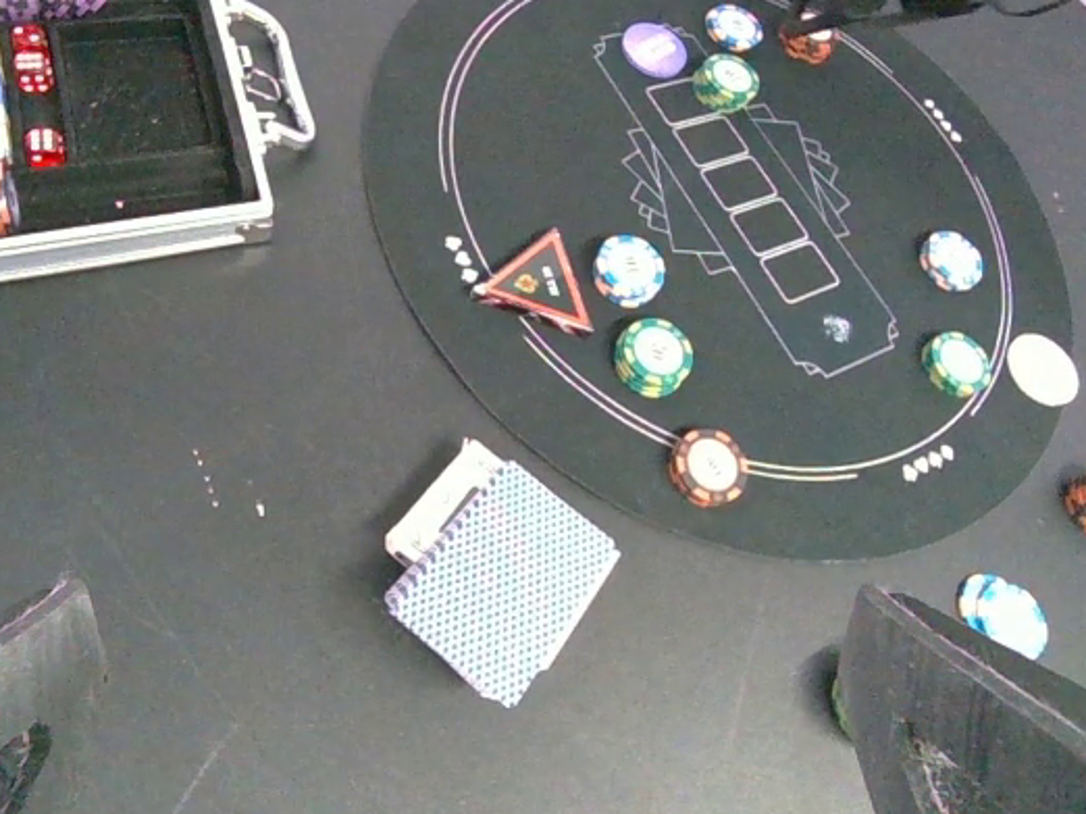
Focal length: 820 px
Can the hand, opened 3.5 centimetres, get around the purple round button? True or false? false
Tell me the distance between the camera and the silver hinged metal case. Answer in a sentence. The distance from the camera to the silver hinged metal case is 45.6 centimetres.
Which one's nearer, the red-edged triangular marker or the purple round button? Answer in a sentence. Looking at the red-edged triangular marker and the purple round button, what sits nearer the lens is the red-edged triangular marker.
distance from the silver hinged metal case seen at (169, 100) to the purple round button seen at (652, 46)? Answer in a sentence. In the real scene, the silver hinged metal case seen at (169, 100) and the purple round button seen at (652, 46) are separated by 32.4 centimetres, point to point.
